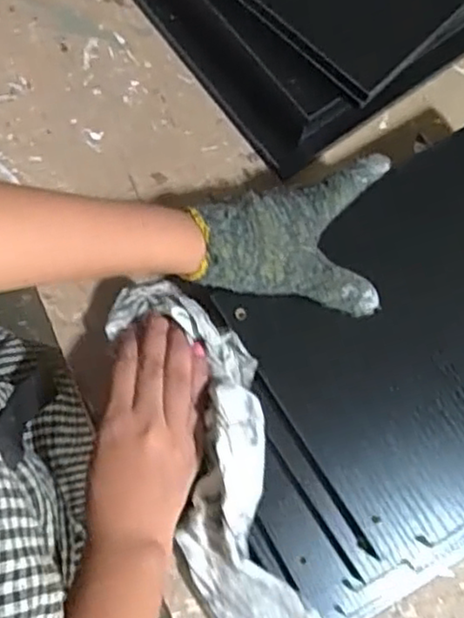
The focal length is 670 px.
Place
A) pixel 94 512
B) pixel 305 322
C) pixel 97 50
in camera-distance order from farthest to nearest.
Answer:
pixel 97 50, pixel 305 322, pixel 94 512

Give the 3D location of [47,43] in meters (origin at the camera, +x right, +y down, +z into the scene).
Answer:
(-0.170, -0.245, 0.585)

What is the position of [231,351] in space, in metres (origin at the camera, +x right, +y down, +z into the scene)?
(-0.002, 0.029, 0.472)

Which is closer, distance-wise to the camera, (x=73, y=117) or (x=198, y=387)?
(x=198, y=387)

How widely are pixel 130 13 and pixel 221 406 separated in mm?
381

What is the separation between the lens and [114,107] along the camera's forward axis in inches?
22.76

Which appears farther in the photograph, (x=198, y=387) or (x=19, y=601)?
(x=198, y=387)

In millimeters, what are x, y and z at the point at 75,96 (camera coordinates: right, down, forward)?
(-142, -193, 580)

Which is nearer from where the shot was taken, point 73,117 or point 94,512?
point 94,512

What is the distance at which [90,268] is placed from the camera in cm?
41.4

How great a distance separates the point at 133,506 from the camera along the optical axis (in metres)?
0.434

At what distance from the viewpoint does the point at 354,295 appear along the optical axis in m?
0.473

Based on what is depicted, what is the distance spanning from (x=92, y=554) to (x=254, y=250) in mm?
226

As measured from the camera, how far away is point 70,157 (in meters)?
0.565

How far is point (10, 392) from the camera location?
494mm

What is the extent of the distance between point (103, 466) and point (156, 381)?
0.215 ft

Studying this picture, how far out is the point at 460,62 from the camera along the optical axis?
616 mm

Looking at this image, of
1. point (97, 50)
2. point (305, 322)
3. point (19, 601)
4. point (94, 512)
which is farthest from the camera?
point (97, 50)

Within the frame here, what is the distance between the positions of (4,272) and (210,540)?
0.762 ft

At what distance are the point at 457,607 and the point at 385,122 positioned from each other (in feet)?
1.293

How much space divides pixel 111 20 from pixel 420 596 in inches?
21.53

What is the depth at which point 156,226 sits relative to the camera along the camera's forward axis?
41.6cm

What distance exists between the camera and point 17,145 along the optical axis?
22.08 inches
